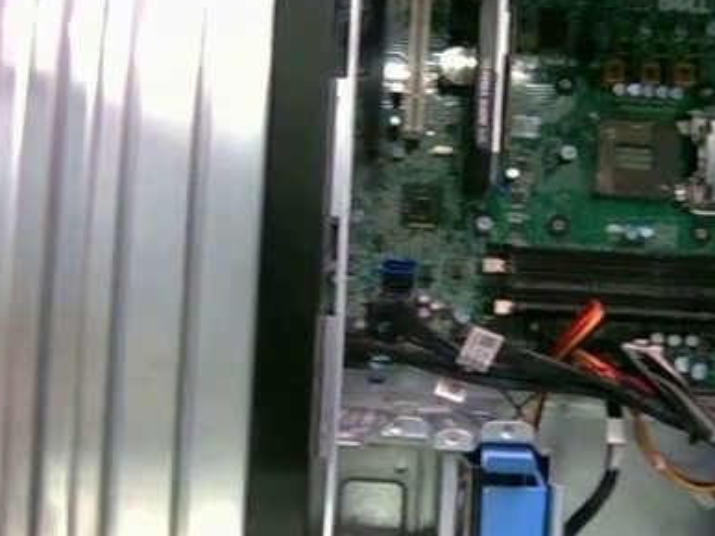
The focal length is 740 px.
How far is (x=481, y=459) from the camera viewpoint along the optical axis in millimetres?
235

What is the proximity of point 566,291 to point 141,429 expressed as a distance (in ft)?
0.780

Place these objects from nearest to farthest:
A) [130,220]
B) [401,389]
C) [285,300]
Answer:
[285,300] < [401,389] < [130,220]

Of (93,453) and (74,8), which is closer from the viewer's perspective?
(93,453)

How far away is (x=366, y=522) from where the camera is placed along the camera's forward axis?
1.254 ft

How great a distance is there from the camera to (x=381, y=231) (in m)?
0.385

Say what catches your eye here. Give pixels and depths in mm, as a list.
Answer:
- disk (514, 509): 232 mm

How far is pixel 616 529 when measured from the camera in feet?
1.244

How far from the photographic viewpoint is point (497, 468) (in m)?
0.230

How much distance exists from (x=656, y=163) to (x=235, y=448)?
0.269 m

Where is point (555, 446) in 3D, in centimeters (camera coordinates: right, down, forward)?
(10.7, 9.6, 38.5)

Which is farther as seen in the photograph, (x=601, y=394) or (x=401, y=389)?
(x=401, y=389)

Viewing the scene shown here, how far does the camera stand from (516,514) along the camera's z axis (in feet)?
0.761

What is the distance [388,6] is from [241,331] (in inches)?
7.37

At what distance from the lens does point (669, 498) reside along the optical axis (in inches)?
14.94

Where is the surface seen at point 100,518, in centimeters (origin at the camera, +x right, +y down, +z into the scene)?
(-14.0, 13.6, 39.3)

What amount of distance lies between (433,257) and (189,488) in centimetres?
18.1

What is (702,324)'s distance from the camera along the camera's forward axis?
1.205 ft
